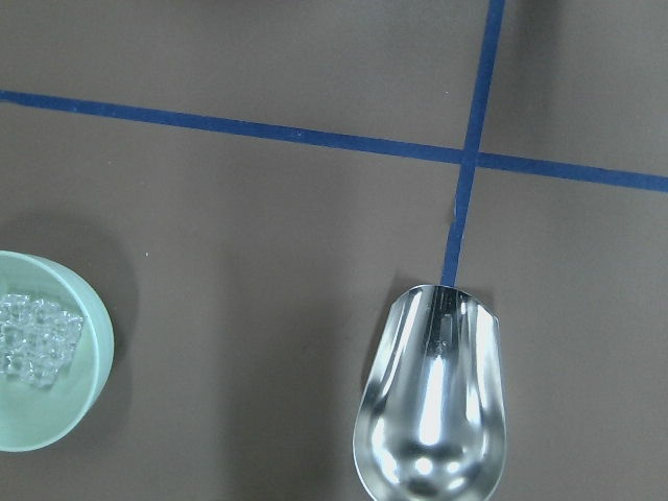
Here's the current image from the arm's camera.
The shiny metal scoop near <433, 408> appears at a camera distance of 12 inches.
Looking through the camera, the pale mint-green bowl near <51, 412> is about 14 inches away.
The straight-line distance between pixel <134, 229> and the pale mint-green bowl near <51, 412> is 6 inches.
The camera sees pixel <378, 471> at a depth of 13 inches.
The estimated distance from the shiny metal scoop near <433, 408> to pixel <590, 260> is 6 inches.
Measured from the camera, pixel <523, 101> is 13 inches away.
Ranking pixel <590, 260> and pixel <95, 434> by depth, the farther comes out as pixel <95, 434>.
